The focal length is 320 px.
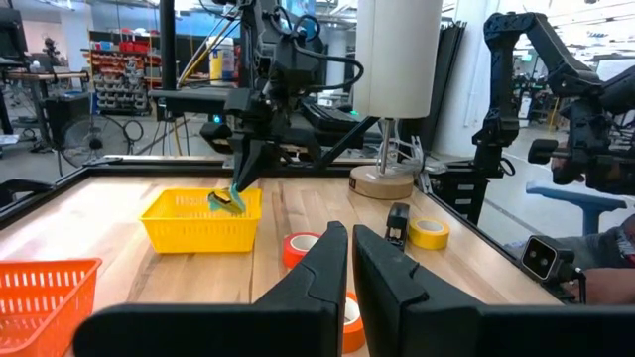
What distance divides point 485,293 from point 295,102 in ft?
1.164

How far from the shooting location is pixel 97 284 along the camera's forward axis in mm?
378

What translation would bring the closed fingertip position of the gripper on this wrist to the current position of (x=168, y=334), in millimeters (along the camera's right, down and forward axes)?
(-27, -2, -74)

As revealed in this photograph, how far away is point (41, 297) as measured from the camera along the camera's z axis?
0.314 meters

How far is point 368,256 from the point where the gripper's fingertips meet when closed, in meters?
0.027

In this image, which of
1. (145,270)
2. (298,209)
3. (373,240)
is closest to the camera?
(373,240)

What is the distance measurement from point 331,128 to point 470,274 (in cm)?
66.8

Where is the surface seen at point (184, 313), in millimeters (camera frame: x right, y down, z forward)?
(-15, 15, 35)

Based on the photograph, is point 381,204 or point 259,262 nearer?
point 259,262

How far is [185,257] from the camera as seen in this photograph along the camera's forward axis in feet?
1.457

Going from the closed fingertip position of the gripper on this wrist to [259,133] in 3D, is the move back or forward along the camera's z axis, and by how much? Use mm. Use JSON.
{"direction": "forward", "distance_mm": 330}

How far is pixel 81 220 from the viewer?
0.509 m

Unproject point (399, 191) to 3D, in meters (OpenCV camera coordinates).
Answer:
(0.165, 0.021, 0.670)

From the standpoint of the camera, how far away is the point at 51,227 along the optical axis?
48.5cm

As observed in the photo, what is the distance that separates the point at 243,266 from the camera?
1.412 ft

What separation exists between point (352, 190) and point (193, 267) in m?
0.376

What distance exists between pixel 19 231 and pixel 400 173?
2.238 ft

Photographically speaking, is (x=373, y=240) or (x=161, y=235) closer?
(x=373, y=240)

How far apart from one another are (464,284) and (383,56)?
0.402 meters

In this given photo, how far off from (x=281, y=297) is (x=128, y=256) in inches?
18.00

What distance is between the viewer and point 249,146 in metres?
0.437

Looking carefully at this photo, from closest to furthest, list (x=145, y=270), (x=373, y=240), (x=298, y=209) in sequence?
(x=373, y=240)
(x=145, y=270)
(x=298, y=209)

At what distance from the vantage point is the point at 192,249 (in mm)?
442

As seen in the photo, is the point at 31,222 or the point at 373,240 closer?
the point at 373,240

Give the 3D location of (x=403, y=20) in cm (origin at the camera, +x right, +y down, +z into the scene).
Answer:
(14.3, -27.8, 55.0)

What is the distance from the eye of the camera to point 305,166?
0.788 m

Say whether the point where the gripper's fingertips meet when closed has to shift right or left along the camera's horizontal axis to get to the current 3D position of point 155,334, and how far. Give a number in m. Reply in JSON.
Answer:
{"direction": "left", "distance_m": 0.029}
